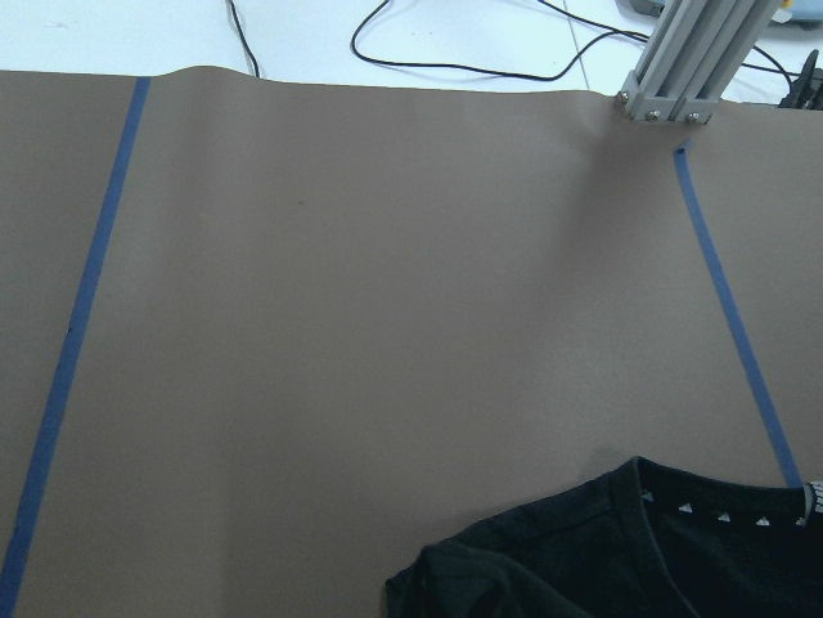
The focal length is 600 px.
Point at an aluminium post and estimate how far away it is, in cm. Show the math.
Pixel: (682, 63)
Endpoints: (655, 28), (733, 76)
Apparent span = √((733 - 655)² + (76 - 28)²) = 92 px
Physical span ≈ 6.8 cm
Depth = focal length · physical span / apparent span = 600 · 6.8 / 92 = 44.3 cm
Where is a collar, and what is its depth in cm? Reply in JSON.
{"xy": [628, 496], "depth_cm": 30.8}
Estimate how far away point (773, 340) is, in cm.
37.7
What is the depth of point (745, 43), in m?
0.406
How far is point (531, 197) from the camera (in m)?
0.419
